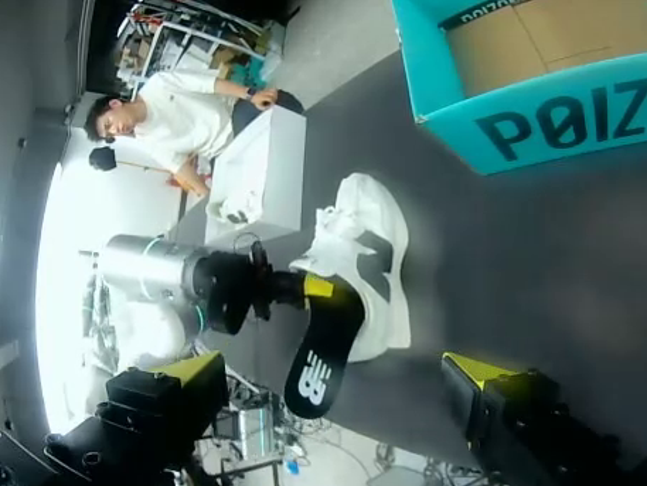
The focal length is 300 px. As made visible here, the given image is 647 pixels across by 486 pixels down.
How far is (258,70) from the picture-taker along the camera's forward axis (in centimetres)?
297.8

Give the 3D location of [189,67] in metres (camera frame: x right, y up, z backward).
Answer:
(-1.534, 1.976, -2.709)

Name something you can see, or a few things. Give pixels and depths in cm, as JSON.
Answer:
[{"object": "teal shoebox", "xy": [574, 121], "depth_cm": 18.8}, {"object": "shoe", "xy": [370, 240], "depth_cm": 41.1}]

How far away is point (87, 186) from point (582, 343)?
18.049 ft

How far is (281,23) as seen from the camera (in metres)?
2.94

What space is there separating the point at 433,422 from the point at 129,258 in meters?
0.51

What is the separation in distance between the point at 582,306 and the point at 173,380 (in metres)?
0.36

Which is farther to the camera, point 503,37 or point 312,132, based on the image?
point 312,132

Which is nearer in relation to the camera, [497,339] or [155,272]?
[497,339]

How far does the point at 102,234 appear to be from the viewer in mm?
3852

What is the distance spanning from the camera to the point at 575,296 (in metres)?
0.24

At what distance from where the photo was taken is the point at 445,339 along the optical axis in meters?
0.36

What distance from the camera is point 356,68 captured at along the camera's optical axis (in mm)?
1829

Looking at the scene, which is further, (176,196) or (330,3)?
(176,196)

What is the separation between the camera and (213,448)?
2.91 meters

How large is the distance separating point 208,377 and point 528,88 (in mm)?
277

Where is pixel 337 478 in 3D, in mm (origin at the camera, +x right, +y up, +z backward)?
(68, -1439, -1421)

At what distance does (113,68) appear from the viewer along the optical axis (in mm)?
3144
